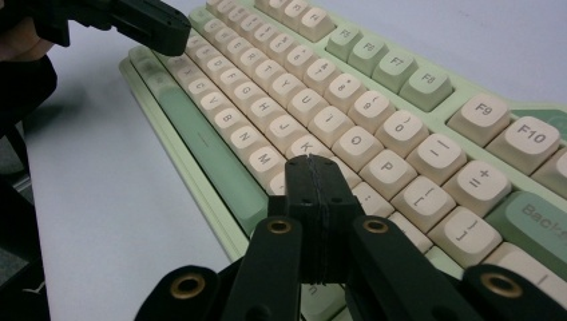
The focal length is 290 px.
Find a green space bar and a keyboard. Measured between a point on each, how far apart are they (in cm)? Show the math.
Green space bar: at (241, 191), depth ≈ 13.7 cm
Keyboard: at (288, 84), depth ≈ 16.5 cm
Offset across the image ≈ 6.2 cm
Depth offset = 16.5 - 13.7 = 2.8 cm
Total distance = √(offset across the image² + depth offset²) = √(6.2² + 2.8²) = 6.8 cm
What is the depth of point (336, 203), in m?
0.068
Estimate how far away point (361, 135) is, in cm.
13.5
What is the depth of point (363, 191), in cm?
12.2
